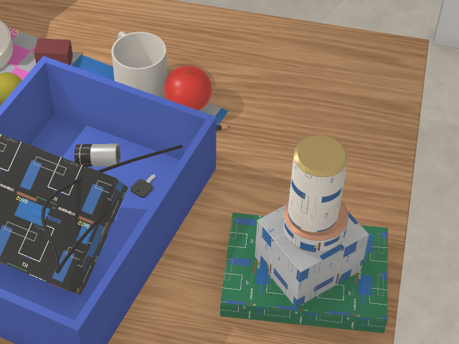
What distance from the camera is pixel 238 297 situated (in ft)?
4.247

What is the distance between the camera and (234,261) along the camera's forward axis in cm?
133.3

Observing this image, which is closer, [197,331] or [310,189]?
[310,189]

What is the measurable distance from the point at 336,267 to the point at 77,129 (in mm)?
511

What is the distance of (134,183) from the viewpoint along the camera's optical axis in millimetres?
1460

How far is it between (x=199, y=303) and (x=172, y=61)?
1.622ft

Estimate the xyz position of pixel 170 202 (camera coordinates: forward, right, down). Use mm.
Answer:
(1328, -84, 43)

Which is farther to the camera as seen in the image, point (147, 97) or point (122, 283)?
point (147, 97)

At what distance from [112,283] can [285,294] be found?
0.243 metres

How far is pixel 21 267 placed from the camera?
1.290 metres

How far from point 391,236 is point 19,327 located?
558 millimetres

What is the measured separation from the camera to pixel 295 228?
1.218 metres

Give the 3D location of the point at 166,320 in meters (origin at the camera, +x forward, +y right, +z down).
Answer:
(1.310, -0.089, 0.208)

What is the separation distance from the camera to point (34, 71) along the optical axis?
57.01 inches

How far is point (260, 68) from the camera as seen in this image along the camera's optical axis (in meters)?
1.632

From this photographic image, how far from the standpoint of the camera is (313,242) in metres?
1.215
